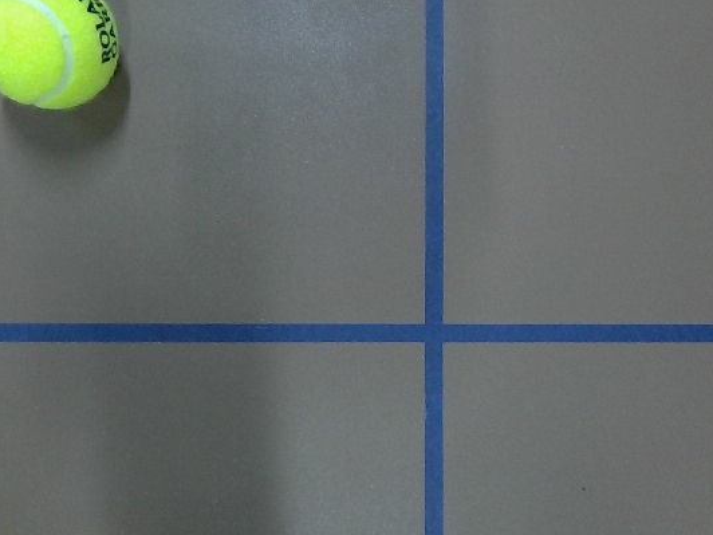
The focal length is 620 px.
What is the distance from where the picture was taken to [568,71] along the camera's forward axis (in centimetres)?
35.0

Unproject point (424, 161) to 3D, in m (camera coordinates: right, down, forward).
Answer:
(0.038, -0.059, 0.344)

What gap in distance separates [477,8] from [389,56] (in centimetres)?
5.8

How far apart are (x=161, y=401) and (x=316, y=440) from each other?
8.7 centimetres

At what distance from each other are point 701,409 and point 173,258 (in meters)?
0.30

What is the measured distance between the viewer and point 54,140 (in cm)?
33.2

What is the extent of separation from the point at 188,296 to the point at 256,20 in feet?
0.52

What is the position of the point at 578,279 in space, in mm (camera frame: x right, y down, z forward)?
(123, 7, 347)

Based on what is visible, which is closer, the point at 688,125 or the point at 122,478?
the point at 122,478

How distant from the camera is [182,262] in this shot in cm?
33.5

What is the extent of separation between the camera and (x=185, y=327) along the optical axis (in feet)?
1.10

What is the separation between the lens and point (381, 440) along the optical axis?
339 millimetres

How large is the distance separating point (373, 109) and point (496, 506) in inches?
8.97

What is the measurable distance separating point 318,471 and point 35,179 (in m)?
0.22

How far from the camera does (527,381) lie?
0.34m

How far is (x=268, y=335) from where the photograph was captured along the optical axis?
0.34 metres

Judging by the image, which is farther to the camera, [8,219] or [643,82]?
[643,82]

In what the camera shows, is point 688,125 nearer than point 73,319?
No

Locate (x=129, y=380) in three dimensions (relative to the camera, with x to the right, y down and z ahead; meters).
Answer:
(-0.123, 0.061, 0.332)

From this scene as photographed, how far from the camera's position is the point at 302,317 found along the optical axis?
1.109ft

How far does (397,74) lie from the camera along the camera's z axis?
344 mm
